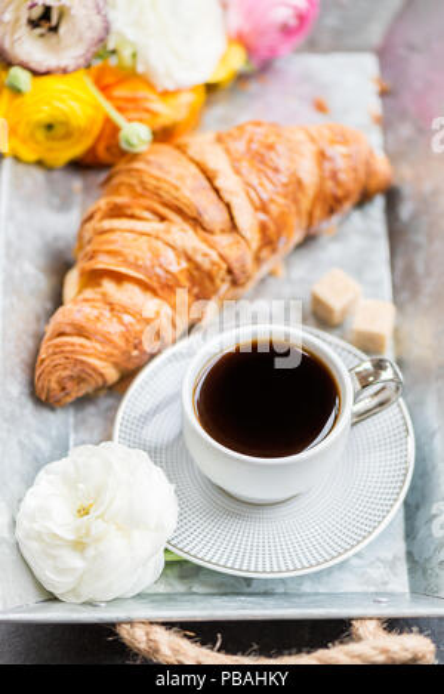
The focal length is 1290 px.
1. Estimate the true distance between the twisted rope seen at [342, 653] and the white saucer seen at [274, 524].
6.3cm.
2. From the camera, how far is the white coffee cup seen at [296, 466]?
47.3cm.
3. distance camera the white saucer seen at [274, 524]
50.0cm.
